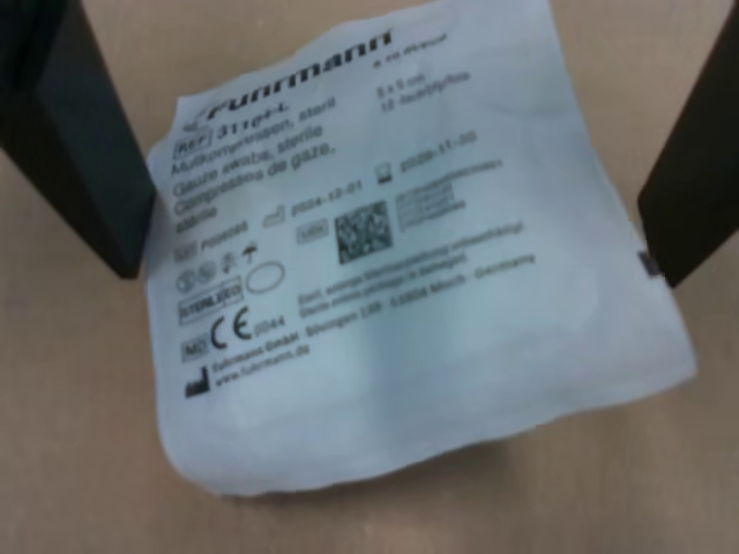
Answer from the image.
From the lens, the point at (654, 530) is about 0.122 meters away.
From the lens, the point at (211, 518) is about 0.119 meters away.
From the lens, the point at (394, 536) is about 0.119 meters away.
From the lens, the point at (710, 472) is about 0.128 meters away.
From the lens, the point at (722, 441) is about 0.131 meters away.
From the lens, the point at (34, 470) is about 0.121 meters away.
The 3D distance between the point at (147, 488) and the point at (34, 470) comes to 0.019 meters.
